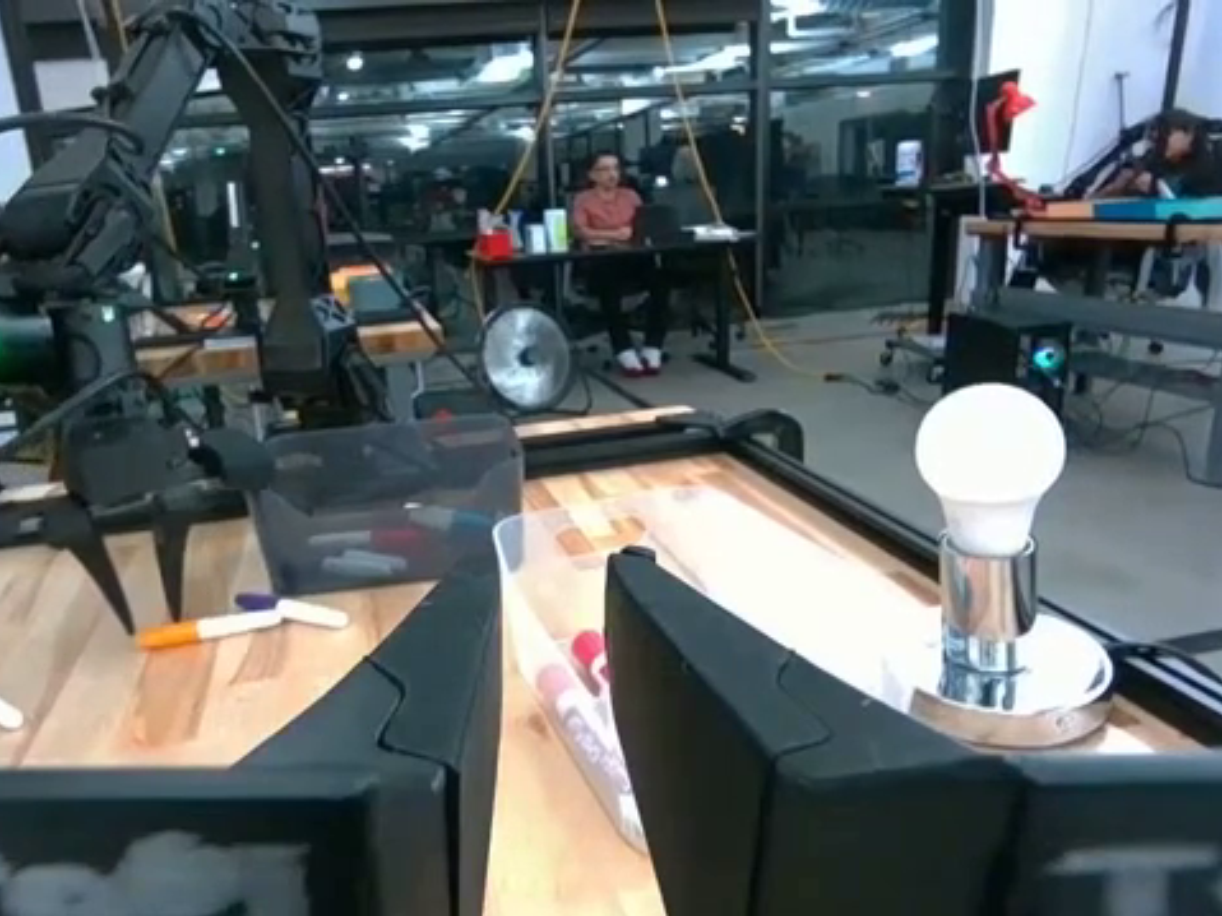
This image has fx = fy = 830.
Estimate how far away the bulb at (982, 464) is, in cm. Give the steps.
Actual size ≈ 7.1 cm
Endpoints: (949, 533), (1019, 388)
Size in the image = √((1019 - 949)² + (533 - 388)²) = 161 px
Depth = focal length · actual size / size in the image = 830 · 7.1 / 161 = 36.6 cm
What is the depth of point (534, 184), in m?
3.954
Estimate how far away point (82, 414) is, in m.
0.466
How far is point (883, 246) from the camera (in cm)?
440.4
